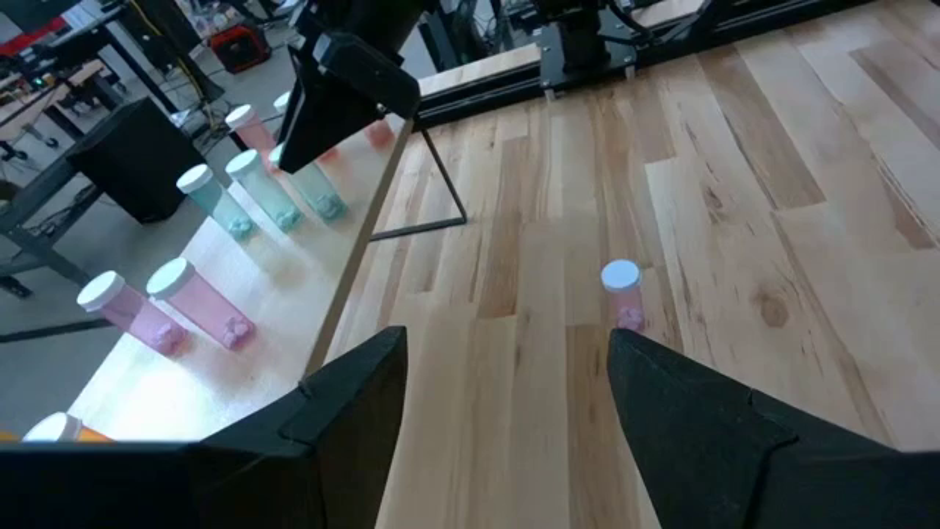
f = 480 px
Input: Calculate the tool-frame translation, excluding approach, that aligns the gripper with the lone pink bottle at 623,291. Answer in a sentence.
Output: The in-plane displacement from the gripper axis to the lone pink bottle at 623,291 amounts to 96mm to the right and 76mm down.
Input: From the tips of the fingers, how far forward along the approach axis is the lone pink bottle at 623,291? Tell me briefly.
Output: The lone pink bottle at 623,291: 218mm.
